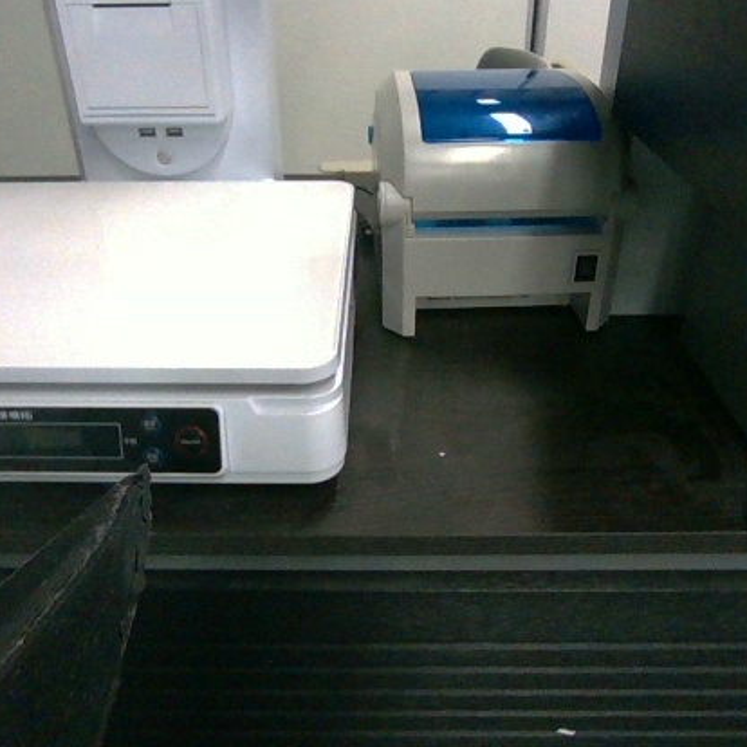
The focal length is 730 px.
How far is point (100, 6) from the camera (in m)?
0.568
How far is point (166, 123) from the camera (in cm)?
63.4
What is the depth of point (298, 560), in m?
0.390
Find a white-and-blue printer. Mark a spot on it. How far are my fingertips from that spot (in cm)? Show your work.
Where the fingertips would meet: pixel (436, 495), depth ≈ 10.1 cm
White-and-blue printer: pixel (495, 197), depth ≈ 49.8 cm
Ahead = object depth - fingertip depth = 49.8 - 10.1 = 39.7 cm
Right of the fingertips ≈ 7.6 cm
Down from the fingertips ≈ -11.4 cm
Total distance = sqrt(ahead^2 + right^2 + down^2) = sqrt(39.7^2 + 7.6^2 + (-11.4)^2) = 42.0 cm
